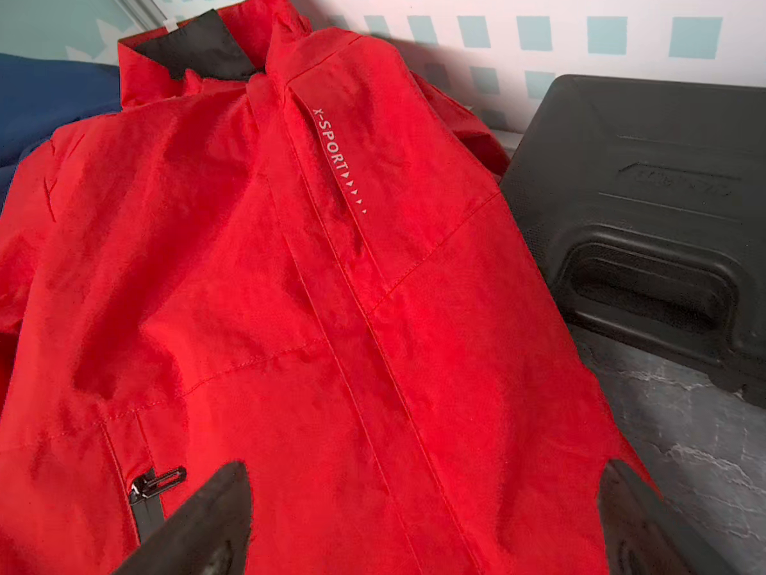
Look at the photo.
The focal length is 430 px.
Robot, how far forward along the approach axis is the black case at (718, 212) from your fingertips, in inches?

7.1

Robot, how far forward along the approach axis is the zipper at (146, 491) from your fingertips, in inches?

4.2

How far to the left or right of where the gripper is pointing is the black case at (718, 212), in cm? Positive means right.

17.6

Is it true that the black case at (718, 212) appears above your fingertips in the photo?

yes

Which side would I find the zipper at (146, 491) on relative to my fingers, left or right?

left

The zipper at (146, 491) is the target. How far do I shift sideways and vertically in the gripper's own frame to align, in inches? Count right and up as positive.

[-6.6, -5.8]

